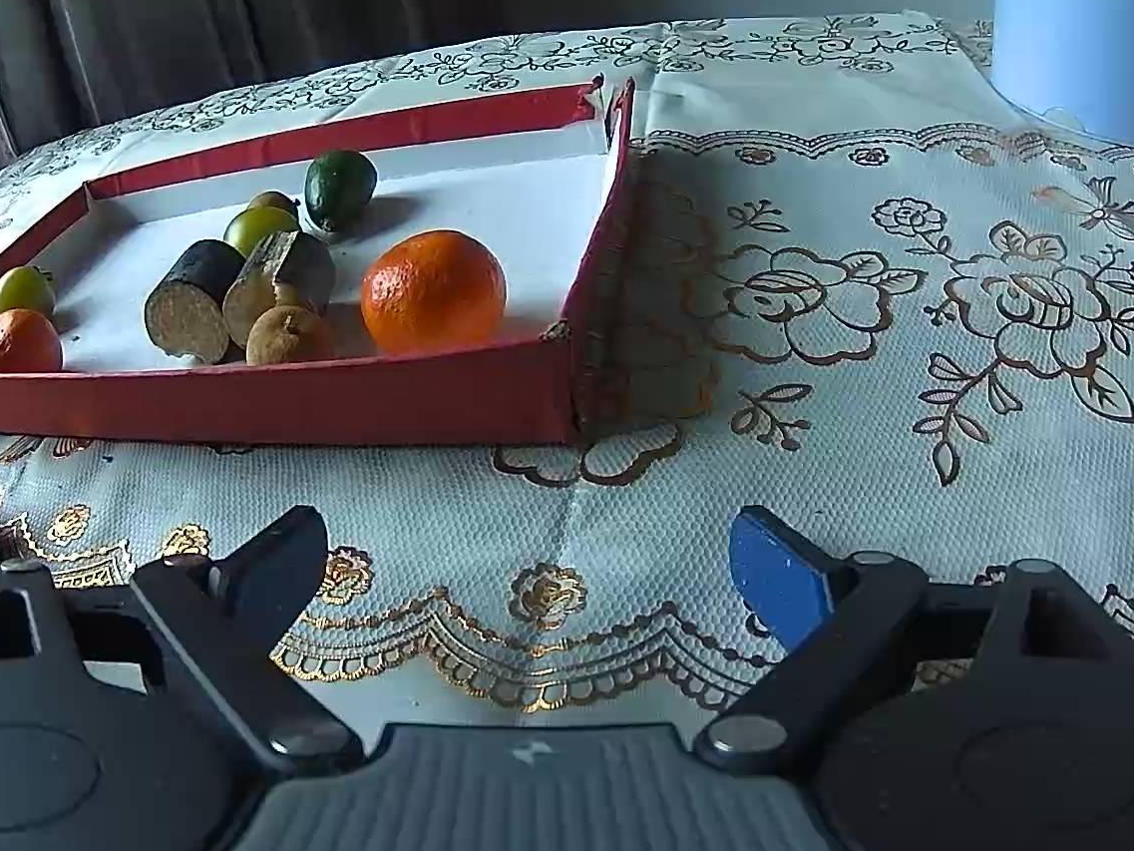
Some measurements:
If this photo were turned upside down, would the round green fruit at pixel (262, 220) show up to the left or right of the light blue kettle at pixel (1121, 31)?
right
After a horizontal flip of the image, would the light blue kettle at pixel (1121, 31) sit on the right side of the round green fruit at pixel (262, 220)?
no
